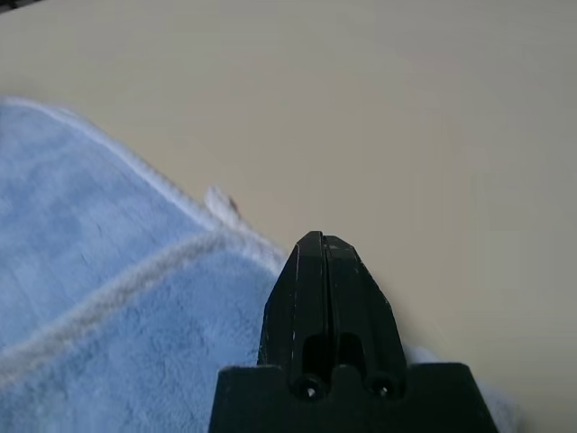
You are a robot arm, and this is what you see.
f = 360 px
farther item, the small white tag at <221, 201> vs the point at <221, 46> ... The point at <221, 46>.
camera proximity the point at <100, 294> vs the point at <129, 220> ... The point at <100, 294>.
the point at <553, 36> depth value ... 241 millimeters.
